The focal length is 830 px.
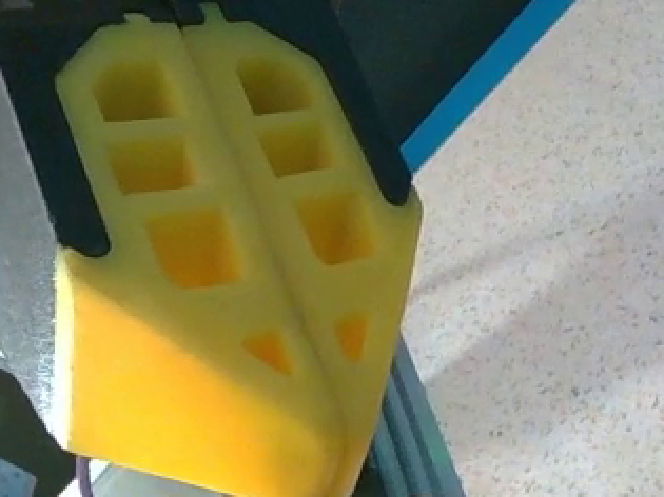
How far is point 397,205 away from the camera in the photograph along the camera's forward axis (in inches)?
4.39

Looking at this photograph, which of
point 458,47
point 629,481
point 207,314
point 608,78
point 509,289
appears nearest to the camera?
point 207,314

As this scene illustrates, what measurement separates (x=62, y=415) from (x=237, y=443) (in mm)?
23

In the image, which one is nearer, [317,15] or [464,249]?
[317,15]

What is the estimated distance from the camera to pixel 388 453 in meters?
0.539

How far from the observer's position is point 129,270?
9.1 centimetres

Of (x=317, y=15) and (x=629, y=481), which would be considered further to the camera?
(x=629, y=481)

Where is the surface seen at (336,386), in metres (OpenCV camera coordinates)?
(0.000, 0.016, 0.095)

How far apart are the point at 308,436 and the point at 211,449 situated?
0.042 ft

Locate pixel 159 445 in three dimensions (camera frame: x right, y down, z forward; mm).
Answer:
(-21, 23, 98)

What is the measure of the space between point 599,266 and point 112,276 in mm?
445

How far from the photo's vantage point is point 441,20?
757 mm

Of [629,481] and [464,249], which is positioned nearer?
[629,481]

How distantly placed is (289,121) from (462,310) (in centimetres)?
47.7

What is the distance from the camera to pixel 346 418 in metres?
0.093

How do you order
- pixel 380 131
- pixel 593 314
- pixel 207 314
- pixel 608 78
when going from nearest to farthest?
pixel 207 314
pixel 380 131
pixel 593 314
pixel 608 78

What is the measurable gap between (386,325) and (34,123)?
4.9 centimetres

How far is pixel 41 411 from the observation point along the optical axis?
0.110 metres

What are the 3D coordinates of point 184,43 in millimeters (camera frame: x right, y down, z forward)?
(-20, -28, 111)

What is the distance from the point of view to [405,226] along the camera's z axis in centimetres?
11.1

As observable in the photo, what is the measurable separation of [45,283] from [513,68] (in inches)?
25.54

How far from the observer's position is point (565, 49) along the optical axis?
649 mm

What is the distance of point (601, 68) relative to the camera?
0.602 meters
